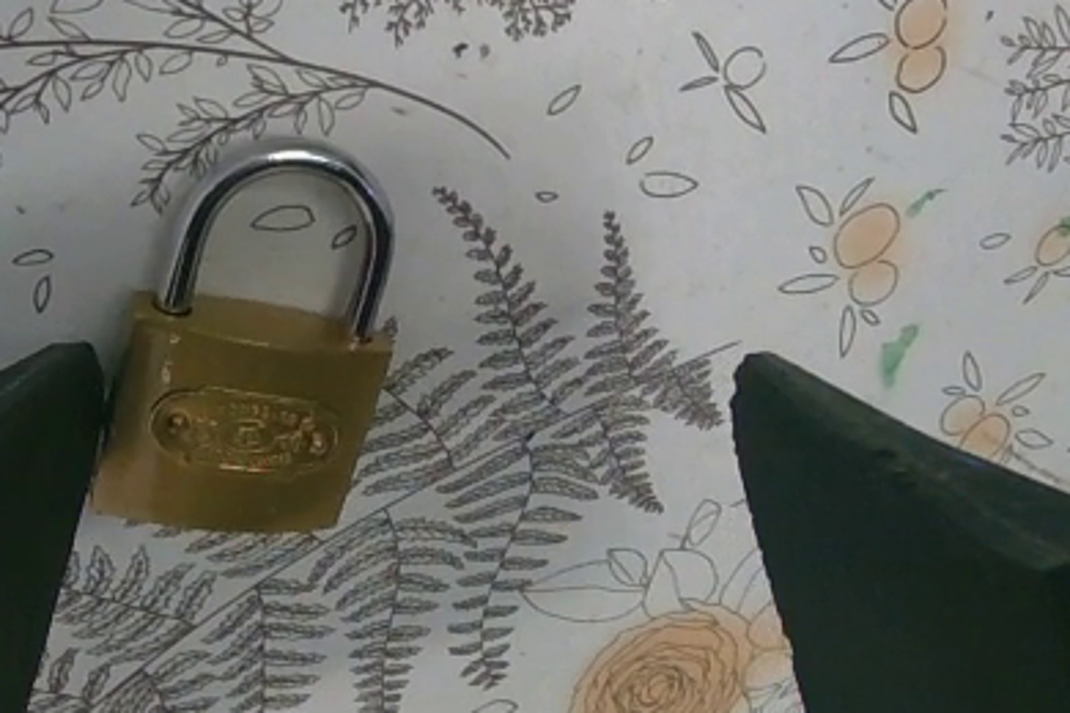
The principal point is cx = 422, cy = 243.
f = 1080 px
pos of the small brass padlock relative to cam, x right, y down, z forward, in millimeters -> [-24, 21, 146]
